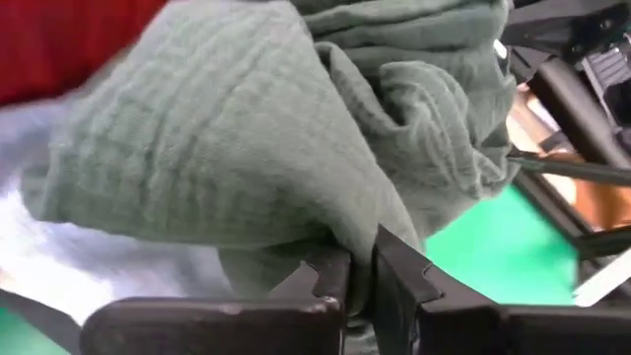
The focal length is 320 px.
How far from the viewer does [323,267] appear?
70 mm

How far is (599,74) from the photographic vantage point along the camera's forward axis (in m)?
0.727

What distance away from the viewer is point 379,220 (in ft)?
0.306

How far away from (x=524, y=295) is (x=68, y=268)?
0.529 meters

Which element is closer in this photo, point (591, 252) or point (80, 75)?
point (80, 75)

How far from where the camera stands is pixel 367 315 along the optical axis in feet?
0.296

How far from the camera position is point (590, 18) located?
0.624 feet

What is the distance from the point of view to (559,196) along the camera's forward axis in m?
0.585

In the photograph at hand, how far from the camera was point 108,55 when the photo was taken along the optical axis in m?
0.175

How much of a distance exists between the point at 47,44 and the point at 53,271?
0.116 m

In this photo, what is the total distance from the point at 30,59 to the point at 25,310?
13.7 centimetres

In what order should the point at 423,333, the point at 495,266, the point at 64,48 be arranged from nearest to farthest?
1. the point at 423,333
2. the point at 64,48
3. the point at 495,266

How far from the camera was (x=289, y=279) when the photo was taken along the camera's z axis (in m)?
0.065

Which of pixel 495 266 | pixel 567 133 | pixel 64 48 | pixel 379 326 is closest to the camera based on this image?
pixel 379 326

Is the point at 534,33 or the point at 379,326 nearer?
the point at 379,326

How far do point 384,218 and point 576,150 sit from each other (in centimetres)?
86.1

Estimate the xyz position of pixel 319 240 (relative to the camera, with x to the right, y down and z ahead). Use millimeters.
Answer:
(0, 16, 88)

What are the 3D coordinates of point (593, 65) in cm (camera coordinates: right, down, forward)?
(63.6, -26.7, 73.0)

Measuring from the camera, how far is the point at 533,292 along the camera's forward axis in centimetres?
46.7

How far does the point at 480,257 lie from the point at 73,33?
1.582 feet

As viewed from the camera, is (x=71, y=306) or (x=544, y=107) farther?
(x=544, y=107)

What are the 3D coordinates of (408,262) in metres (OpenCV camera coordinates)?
(0.021, 0.019, 0.073)

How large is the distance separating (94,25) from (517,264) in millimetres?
556
